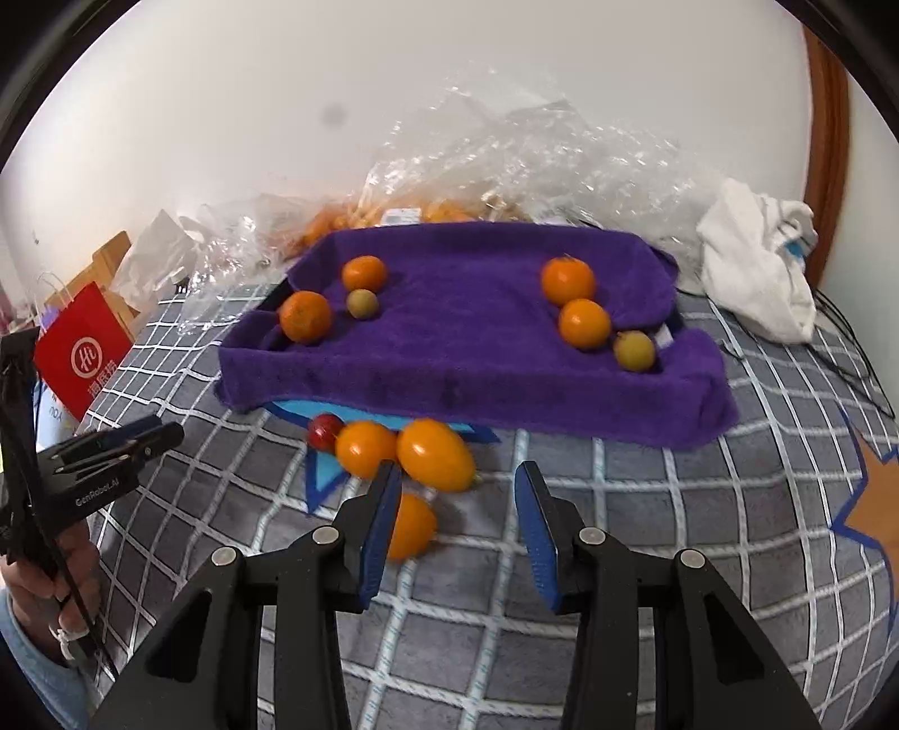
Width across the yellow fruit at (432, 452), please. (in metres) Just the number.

0.040

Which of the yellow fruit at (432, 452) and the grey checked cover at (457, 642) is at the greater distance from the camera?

yellow fruit

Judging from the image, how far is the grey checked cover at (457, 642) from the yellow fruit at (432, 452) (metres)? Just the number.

0.088

